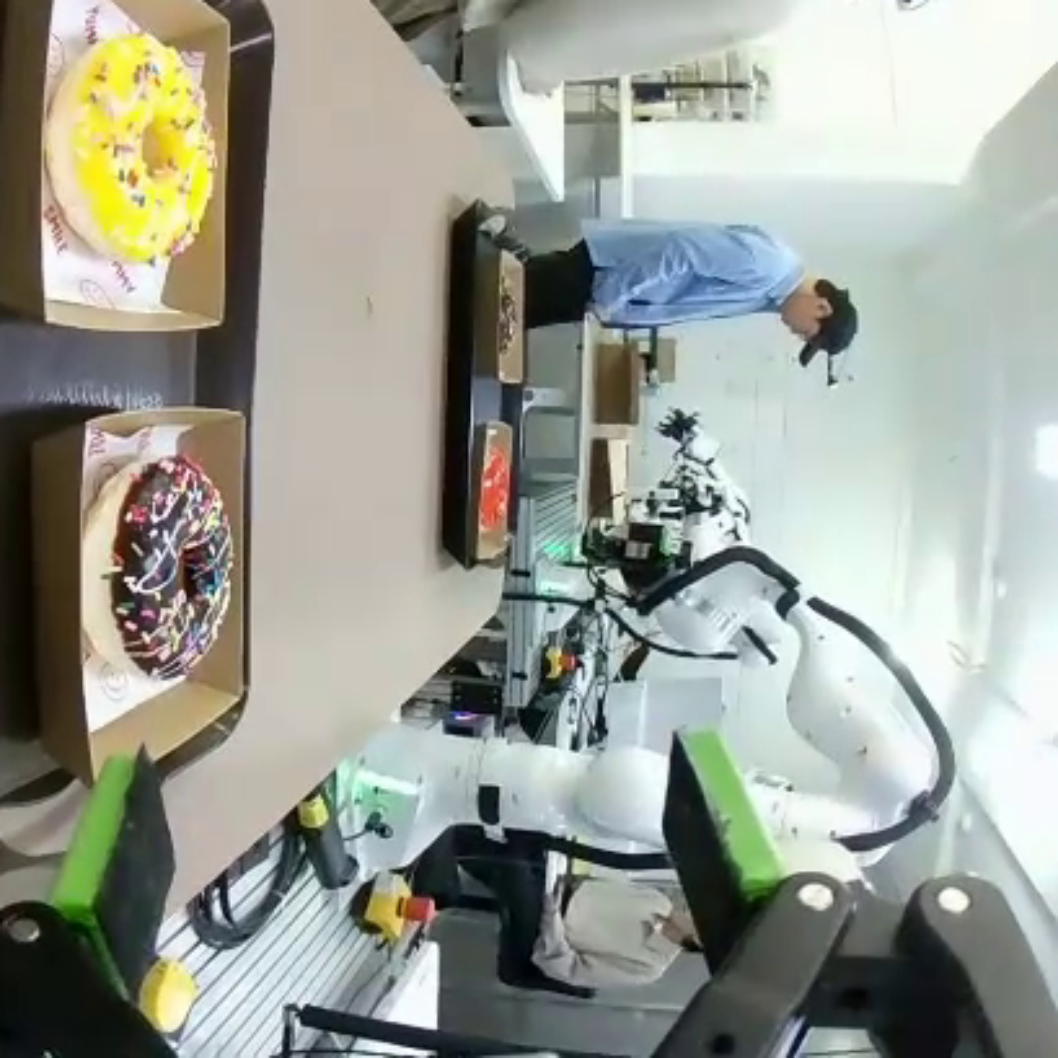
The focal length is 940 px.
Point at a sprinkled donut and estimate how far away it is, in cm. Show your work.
Location: (166, 565)
Edge pixels: (157, 461), (157, 676)
Apparent size = 676 − 461 = 215 px
Physical size ≈ 9.0 cm
Depth = focal length × physical size ÷ apparent size = 940 × 9.0 ÷ 215 = 39.3 cm
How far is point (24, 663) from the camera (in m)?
0.342
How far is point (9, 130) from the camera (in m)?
0.291
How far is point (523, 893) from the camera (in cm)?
318.3
